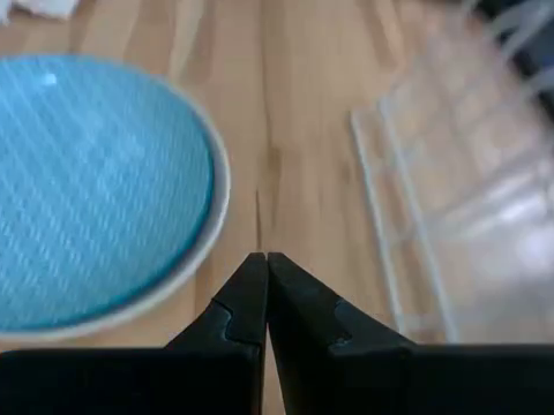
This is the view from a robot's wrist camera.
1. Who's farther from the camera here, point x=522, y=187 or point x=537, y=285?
point x=522, y=187
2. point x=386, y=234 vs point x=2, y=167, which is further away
point x=386, y=234
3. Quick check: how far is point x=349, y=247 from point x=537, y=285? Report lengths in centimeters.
16.5 cm
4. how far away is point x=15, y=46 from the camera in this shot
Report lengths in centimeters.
32.6 cm
